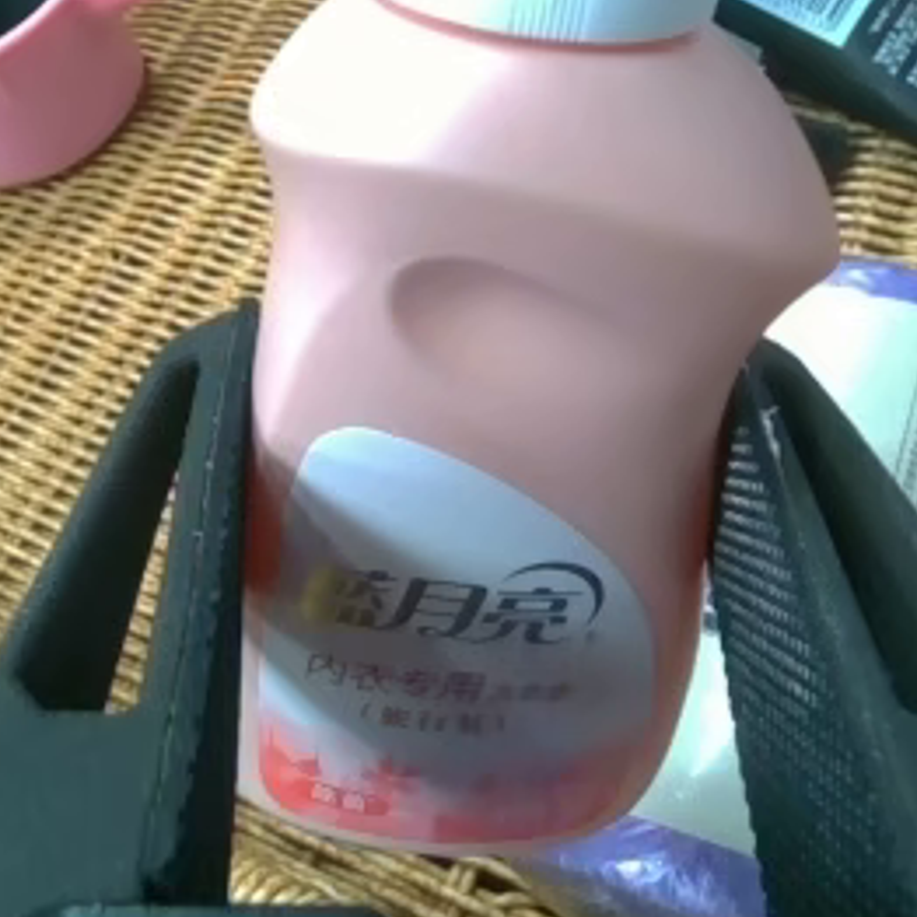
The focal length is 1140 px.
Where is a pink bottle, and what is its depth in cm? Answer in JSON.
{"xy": [558, 222], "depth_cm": 8.3}
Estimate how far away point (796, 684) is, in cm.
8.9
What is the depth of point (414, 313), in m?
0.088
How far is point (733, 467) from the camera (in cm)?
10.4
